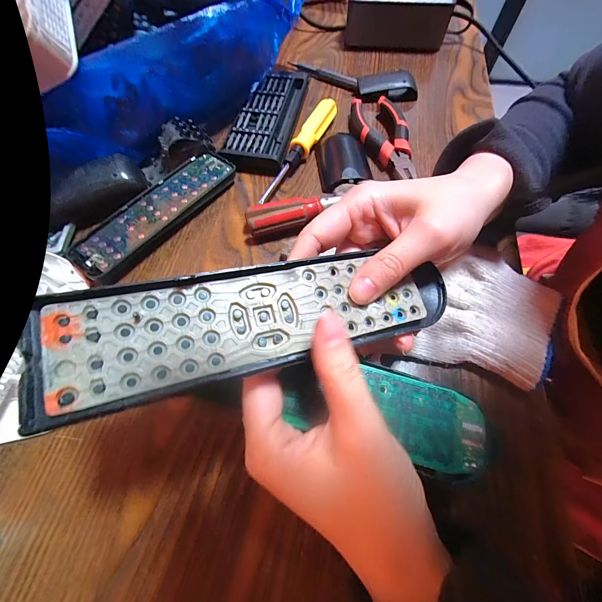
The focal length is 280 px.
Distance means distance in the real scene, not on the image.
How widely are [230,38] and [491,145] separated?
0.249 metres

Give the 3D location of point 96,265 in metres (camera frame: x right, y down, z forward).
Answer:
(-0.157, -0.028, 0.218)

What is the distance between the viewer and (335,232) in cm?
15.1

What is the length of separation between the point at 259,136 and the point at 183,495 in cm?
30.3

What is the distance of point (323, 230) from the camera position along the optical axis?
0.149 metres

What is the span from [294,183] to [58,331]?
0.228m

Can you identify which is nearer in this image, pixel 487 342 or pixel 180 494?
pixel 180 494

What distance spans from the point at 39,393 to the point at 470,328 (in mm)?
228

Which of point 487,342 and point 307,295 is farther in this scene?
point 487,342

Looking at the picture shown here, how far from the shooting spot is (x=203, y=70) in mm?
263

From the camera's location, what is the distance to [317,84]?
34.5cm

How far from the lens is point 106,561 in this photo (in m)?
0.151

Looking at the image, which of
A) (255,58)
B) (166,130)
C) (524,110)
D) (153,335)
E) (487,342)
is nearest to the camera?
(153,335)

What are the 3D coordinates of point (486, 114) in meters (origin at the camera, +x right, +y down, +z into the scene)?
(0.208, -0.210, 0.318)

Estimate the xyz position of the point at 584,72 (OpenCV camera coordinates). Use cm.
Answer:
(21.3, -17.2, 21.3)

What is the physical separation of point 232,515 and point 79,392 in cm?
11.2

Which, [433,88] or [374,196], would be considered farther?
[433,88]

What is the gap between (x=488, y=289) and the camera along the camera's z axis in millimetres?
209

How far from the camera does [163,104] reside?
0.274 meters

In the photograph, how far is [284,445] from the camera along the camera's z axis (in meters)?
0.119

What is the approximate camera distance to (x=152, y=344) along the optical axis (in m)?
0.115

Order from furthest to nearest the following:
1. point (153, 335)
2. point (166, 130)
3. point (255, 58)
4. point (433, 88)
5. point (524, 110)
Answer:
point (433, 88)
point (255, 58)
point (166, 130)
point (524, 110)
point (153, 335)

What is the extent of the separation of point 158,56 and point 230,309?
255 mm
